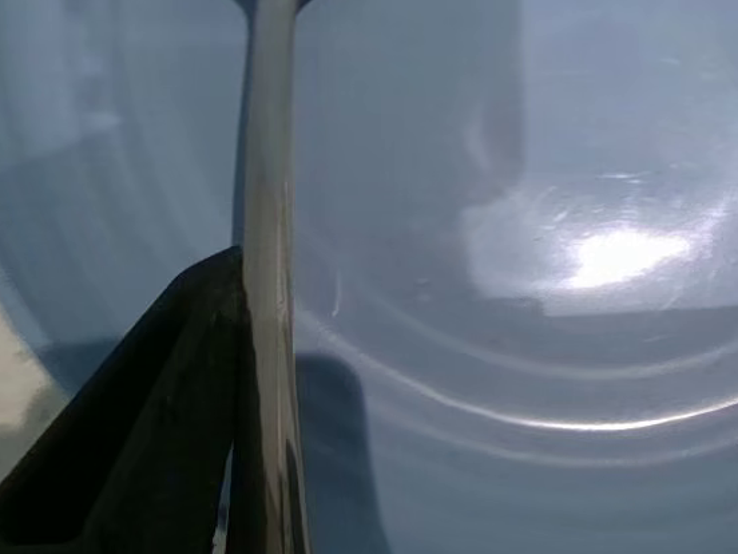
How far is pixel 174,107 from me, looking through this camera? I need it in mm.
Approximately 137 mm.
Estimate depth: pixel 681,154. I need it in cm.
Approximately 13.3 cm.
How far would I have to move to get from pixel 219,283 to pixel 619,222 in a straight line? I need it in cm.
Approximately 6.1 cm.
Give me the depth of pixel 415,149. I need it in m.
Approximately 0.136 m.
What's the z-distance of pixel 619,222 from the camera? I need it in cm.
Approximately 13.2 cm.
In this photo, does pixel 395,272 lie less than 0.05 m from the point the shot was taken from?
No.
